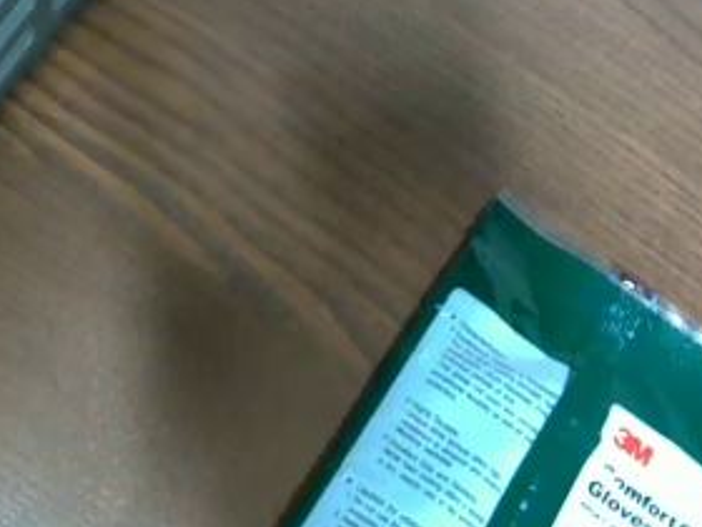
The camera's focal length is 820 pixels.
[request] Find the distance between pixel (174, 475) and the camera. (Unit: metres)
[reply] Roughly 0.259 metres.
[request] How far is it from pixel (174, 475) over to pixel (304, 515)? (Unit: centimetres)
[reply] About 4.4 centimetres apart.
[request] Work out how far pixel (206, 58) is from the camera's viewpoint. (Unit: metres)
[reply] About 0.302 metres.
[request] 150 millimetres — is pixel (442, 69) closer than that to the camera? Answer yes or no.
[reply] No.
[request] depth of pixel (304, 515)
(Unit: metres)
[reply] I'd say 0.258 metres.
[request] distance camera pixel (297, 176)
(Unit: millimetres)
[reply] Pixel (297, 176) sits about 299 millimetres away.
